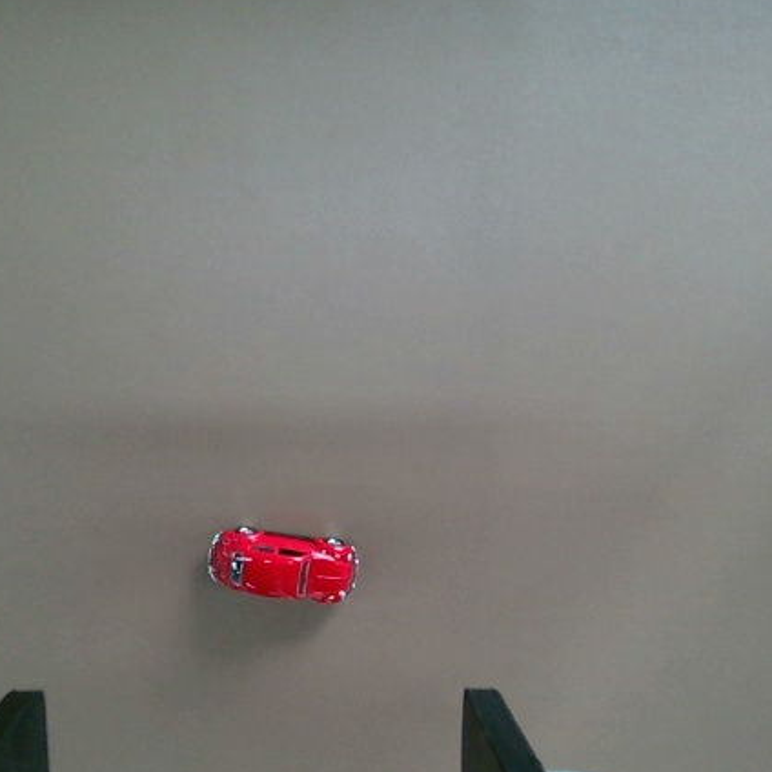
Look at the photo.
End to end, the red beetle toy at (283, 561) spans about 11.2 cm.
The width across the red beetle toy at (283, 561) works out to 4.8 cm.
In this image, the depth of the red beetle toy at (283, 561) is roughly 51.2 cm.
